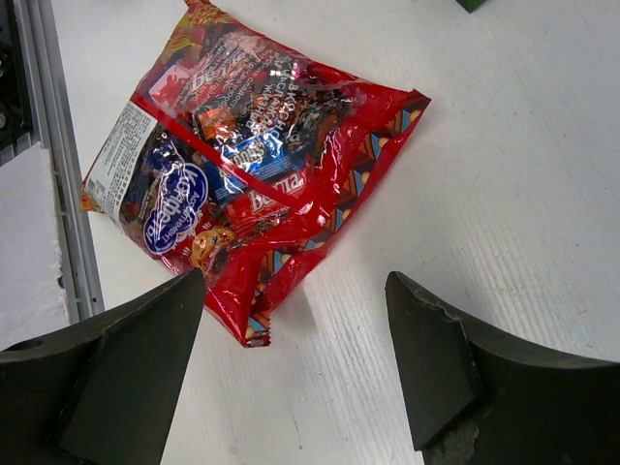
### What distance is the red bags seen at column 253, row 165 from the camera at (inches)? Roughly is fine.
10 inches

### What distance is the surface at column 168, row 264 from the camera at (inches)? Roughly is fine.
10 inches

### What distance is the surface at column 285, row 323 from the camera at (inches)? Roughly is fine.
11 inches

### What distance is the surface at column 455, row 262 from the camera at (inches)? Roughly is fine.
10 inches

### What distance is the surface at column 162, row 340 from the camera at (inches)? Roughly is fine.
4 inches

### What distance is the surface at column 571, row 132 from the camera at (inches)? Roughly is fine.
9 inches

